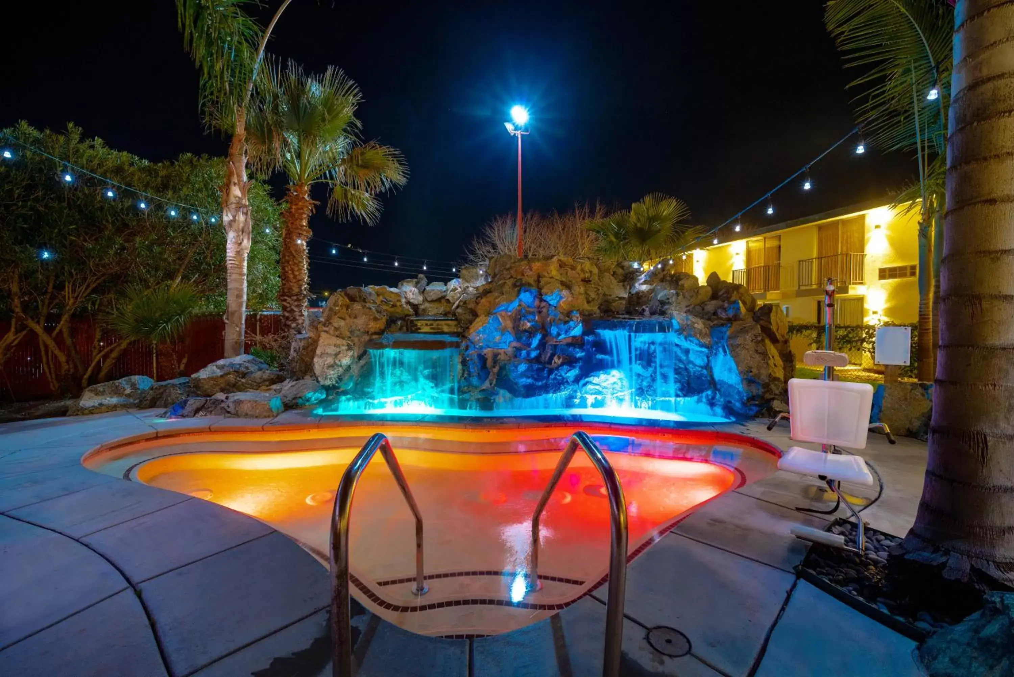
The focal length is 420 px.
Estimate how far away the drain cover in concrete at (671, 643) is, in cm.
207.2
